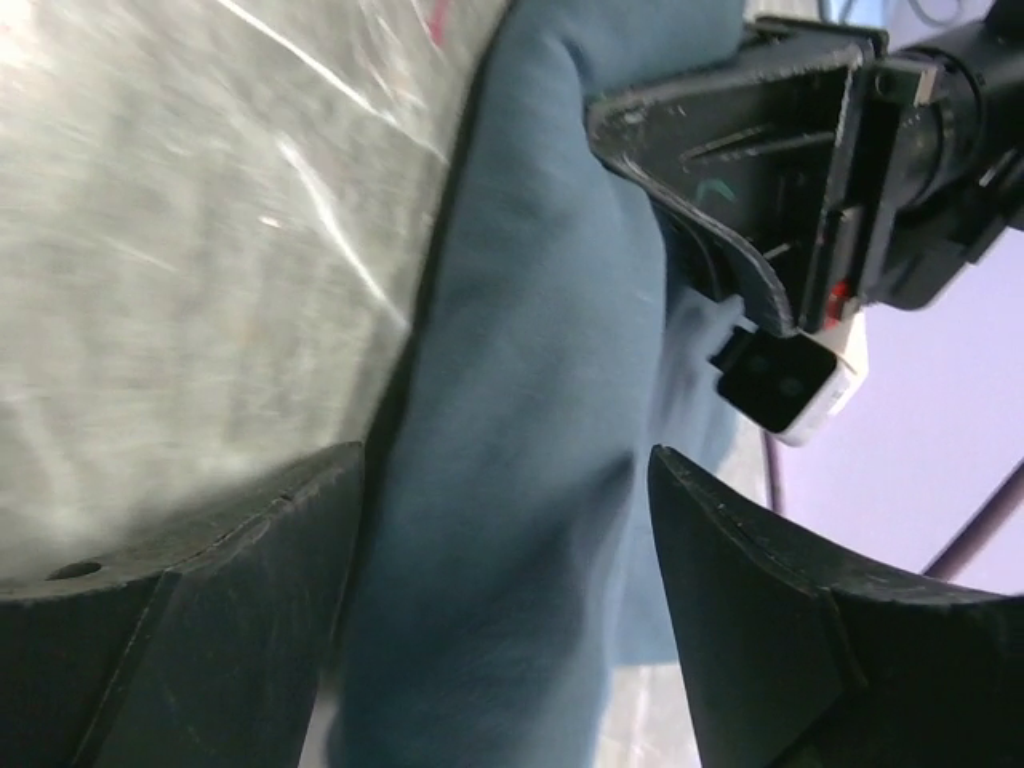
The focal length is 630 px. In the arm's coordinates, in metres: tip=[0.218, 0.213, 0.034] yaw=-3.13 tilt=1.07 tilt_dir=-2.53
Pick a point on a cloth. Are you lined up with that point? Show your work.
Cloth: pixel (509, 584)
Spot straight below the gripper: (502, 458)
Offset right in the image ≈ -0.014 m
Offset up in the image ≈ -0.023 m
Image right, in the arm's axes = (cos(yaw), sin(yaw)) = (cos(-3.13), sin(-3.13)) = (-1.000, -0.012)
Image up, in the arm's axes = (-sin(yaw), cos(yaw)) = (0.012, -1.000)
Move = offset right * image right + offset up * image up = -0.014 * (-1.000, -0.012) + (-0.023) * (0.012, -1.000) = (0.014, 0.023) m
New position = tip + move = (0.218, 0.213) + (0.014, 0.023) = (0.232, 0.236) m
Length of the move = sqrt(0.014^2 + 0.023^2) = 0.027 m
Lined up (within 0.02 m)? 0.027 >= 0.02, so no
